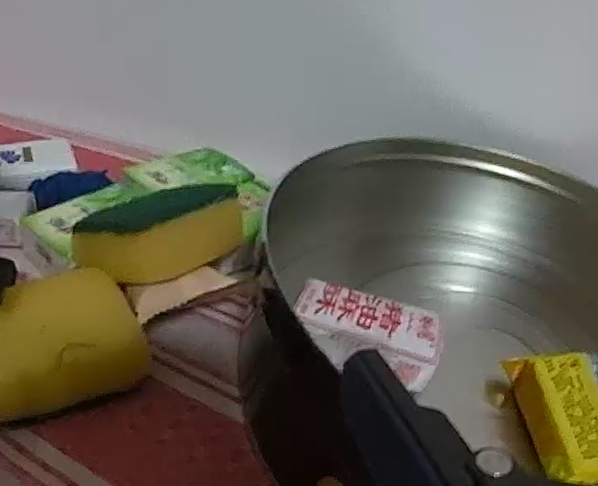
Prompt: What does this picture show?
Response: It shows a metal container holding small packets, next to sponges and packs on a red patterned surface.

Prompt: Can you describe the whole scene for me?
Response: A large shiny metal container stands on the right against a pale wall, with a white pack with red lettering and a yellow packet inside it. To the left, on a red patterned surface, are yellow sponges, green packs and a few other small items. A dark gripper part reaches in from the bottom edge.

Prompt: Depth reading at the white-red packet near (371, 328)? Use a full sentence.
Response: The image puts the white-red packet near (371, 328) at a depth of 21.8 cm.

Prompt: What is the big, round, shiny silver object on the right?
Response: A metal pot or bowl

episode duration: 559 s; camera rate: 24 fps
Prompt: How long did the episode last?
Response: The episode lasted 559 s.

